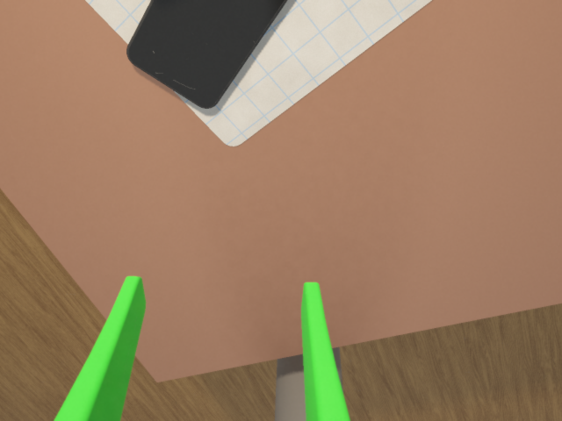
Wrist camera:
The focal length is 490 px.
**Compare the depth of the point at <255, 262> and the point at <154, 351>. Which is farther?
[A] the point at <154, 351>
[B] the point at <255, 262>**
A

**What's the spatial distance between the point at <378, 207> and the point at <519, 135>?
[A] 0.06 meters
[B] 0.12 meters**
B

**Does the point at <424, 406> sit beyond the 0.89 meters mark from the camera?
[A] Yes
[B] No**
A

